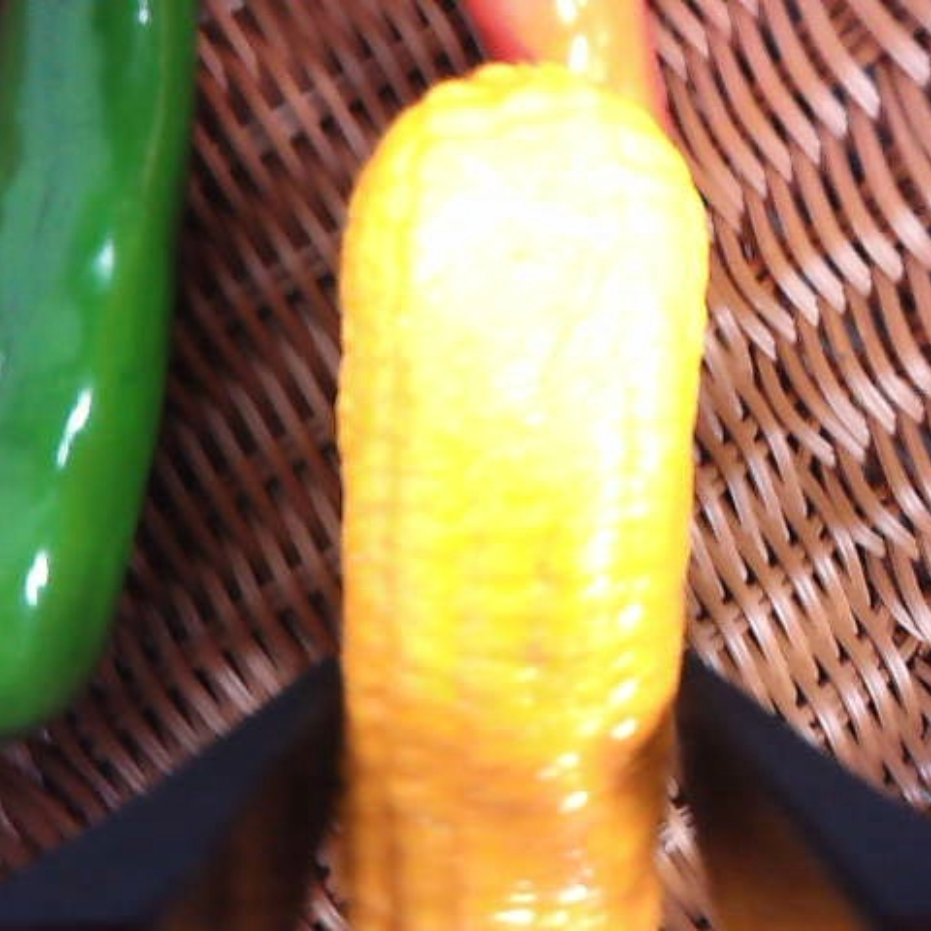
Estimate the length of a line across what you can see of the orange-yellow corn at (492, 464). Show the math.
Actual size ≈ 4.1 cm
Opposite edges: (342, 462), (693, 468)
Apparent size = sqrt((693 - 342)^2 + (468 - 462)^2) = 351 px
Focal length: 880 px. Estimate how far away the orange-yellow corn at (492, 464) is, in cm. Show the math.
Depth = focal length * actual size / apparent size = 880 * 4.1 / 351 = 10.3 cm
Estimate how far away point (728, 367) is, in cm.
15.8
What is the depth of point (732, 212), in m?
0.152
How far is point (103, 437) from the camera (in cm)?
11.9
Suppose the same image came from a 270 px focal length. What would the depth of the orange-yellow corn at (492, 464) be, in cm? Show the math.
Depth = focal length * actual size / apparent size = 270 * 4.1 / 351 = 3.2 cm
